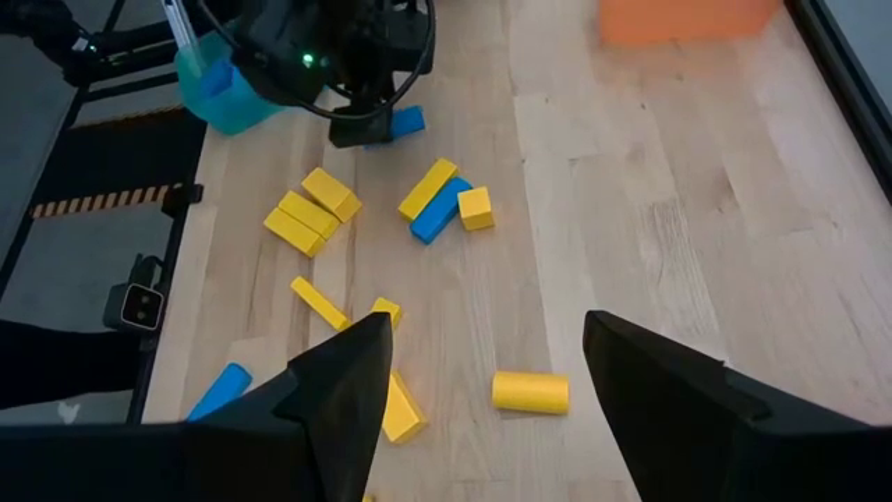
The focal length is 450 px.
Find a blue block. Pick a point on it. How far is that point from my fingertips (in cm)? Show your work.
Where the fingertips would meet: at (491, 330), depth: about 10.9 cm
Blue block: at (441, 209), depth: about 46.2 cm
Ahead = object depth - fingertip depth = 46.2 - 10.9 = 35.3 cm
Right of the fingertips: about -1.7 cm
Down from the fingertips: about -6.3 cm
Distance = sqrt(ahead^2 + right^2 + down^2) = sqrt(35.3^2 + (-1.7)^2 + (-6.3)^2) = 35.9 cm
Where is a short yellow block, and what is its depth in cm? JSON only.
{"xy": [286, 227], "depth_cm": 49.8}
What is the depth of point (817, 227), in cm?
38.6
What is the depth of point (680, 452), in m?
0.07
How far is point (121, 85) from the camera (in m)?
2.13
